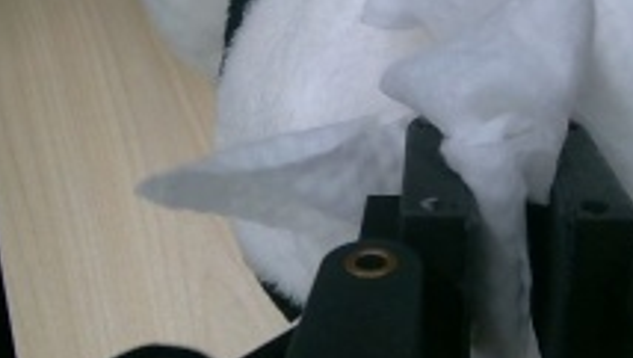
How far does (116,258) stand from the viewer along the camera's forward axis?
9.93 inches

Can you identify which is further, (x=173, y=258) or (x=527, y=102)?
(x=173, y=258)

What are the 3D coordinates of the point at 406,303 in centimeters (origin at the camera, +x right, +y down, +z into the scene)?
(0.9, 1.2, 6.4)

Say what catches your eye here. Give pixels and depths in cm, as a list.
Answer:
- crumpled white wipe [525,39]: 8.3 cm

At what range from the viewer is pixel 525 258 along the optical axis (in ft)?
0.274

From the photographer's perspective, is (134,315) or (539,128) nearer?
(539,128)

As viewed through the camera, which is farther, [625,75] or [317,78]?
[317,78]

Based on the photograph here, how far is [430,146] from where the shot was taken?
9.2 centimetres

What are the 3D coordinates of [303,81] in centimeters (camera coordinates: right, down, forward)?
(-0.2, -1.8, 12.2)

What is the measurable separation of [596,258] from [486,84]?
2.7cm

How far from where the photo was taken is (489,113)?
84 mm

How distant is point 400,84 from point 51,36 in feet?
0.829

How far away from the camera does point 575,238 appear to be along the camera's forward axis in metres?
0.070

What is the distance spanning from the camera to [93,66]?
0.295m

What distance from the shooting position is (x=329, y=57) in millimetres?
119

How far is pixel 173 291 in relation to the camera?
24.2 cm

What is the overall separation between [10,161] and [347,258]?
0.245 meters

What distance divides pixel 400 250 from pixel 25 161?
24.4 cm
